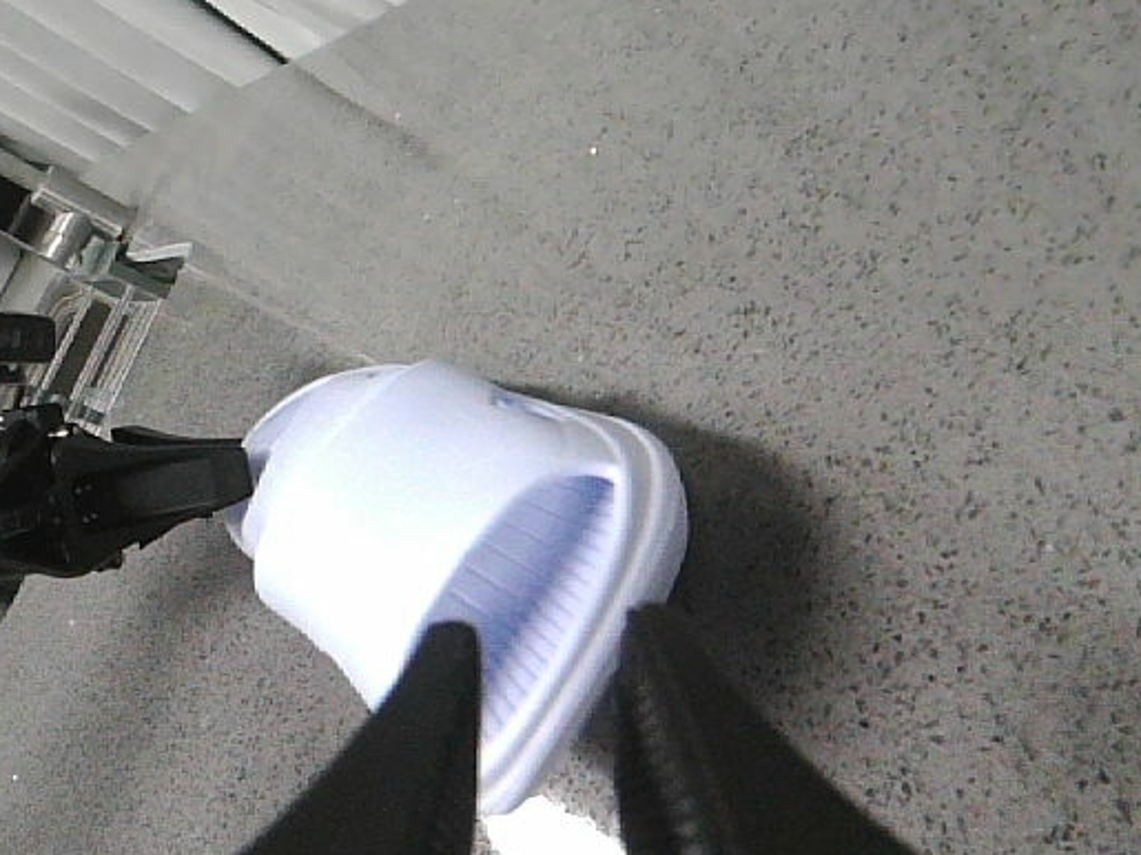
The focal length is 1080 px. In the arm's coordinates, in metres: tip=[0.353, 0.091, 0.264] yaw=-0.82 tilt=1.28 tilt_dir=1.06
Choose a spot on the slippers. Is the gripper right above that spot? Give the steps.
Slippers: at (435, 510)
Where the gripper would land: below the picture
Error right in the picture ≈ -0.096 m
Error up in the picture ≈ 0.114 m
Picture right, in the arm's axes = (cos(yaw), sin(yaw)) = (cos(-0.82), sin(-0.82)) = (0.682, -0.731)
Picture up, in the arm's axes = (-sin(yaw), cos(yaw)) = (0.731, 0.682)
Move = error right × picture right + error up × picture up = -0.096 × (0.682, -0.731) + 0.114 × (0.731, 0.682) = (0.018, 0.148) m
Target = tip + move = (0.353, 0.091) + (0.018, 0.148) = (0.371, 0.239) m
Length of the move = √(0.018² + 0.148²) = 0.149 m
Lined up (within 0.02 m)? 0.149 ≥ 0.02, so no
